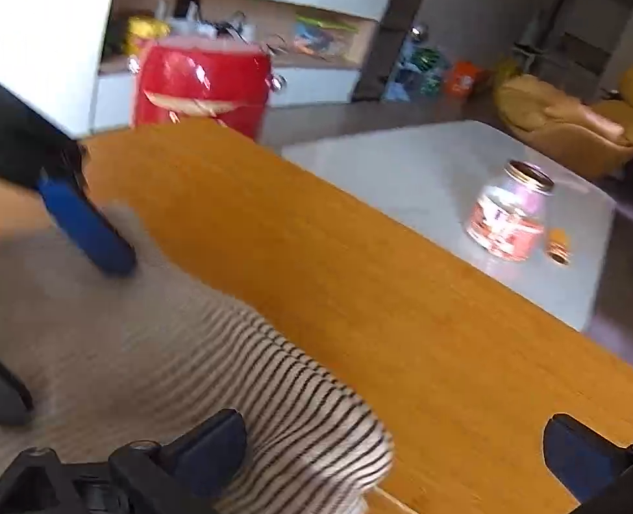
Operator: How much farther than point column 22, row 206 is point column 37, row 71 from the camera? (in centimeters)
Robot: 102.1 cm
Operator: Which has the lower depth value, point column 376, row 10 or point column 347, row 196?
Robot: point column 347, row 196
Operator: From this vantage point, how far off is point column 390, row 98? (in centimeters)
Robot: 325.3 cm
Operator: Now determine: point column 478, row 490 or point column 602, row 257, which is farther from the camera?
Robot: point column 602, row 257
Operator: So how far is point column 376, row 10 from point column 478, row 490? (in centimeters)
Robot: 274.9 cm
